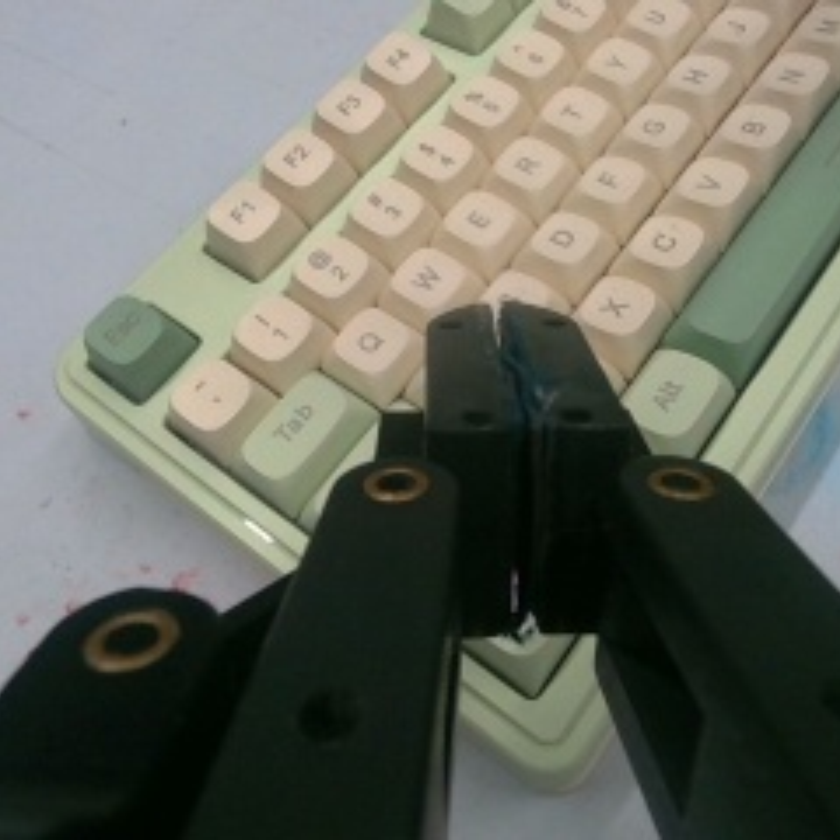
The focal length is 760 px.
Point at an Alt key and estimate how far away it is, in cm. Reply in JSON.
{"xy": [673, 386], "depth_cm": 14.3}
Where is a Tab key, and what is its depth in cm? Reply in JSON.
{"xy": [295, 421], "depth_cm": 15.0}
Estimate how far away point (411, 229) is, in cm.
16.8
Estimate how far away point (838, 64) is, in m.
0.176
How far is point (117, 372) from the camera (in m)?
0.160
